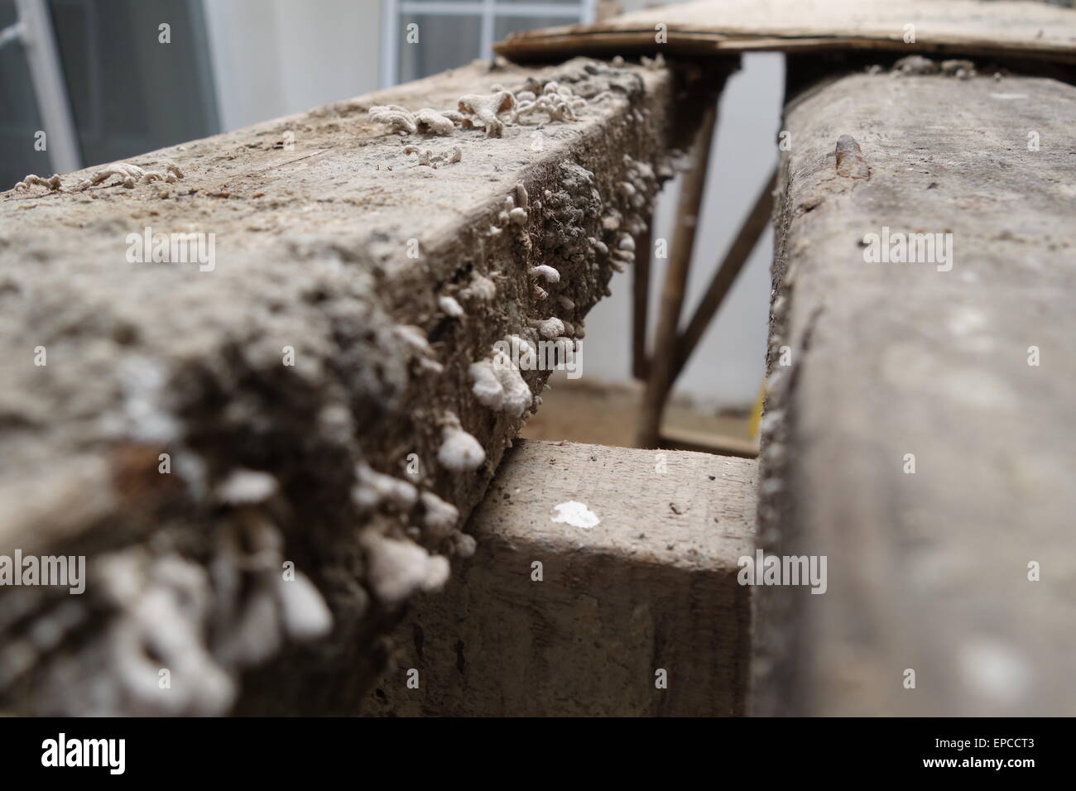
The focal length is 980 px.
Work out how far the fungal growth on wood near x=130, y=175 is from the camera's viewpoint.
390 mm

